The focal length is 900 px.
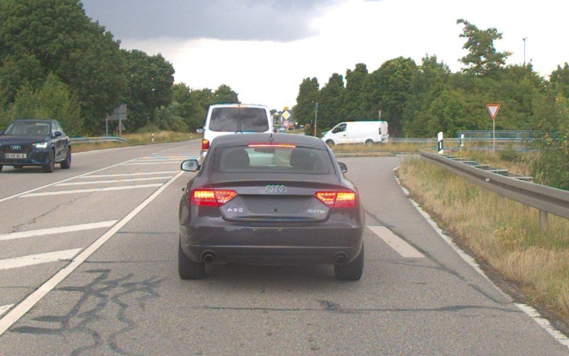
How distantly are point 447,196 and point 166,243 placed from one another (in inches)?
267

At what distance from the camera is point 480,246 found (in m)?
11.1

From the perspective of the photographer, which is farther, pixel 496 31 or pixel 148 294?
pixel 496 31

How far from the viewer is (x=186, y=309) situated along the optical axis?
777cm

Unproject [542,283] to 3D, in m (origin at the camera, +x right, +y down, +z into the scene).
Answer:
(2.35, 0.91, 8.33)

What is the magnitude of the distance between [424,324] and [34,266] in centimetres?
453

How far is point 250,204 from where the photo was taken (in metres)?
7.78

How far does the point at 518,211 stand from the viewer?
1229cm

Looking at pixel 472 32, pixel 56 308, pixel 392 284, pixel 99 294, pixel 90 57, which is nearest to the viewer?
pixel 56 308

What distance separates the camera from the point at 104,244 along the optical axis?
11.4m

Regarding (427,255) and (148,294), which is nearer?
(148,294)

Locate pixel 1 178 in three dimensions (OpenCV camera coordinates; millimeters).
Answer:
(-7708, 22, 24504)

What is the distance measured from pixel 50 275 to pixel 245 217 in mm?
2343

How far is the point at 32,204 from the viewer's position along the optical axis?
1682cm

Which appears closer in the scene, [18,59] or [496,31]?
[18,59]

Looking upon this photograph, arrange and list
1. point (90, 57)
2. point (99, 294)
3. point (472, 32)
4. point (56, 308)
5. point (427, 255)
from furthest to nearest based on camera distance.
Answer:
point (472, 32)
point (90, 57)
point (427, 255)
point (99, 294)
point (56, 308)

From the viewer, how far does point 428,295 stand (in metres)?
8.23

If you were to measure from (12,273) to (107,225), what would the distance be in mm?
4435

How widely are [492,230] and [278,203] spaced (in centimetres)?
440

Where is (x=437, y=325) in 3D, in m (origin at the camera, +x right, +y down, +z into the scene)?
(1.20, 1.09, 7.16)

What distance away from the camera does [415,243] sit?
12.0 m

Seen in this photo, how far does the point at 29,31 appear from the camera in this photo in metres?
70.2

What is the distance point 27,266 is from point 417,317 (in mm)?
4403
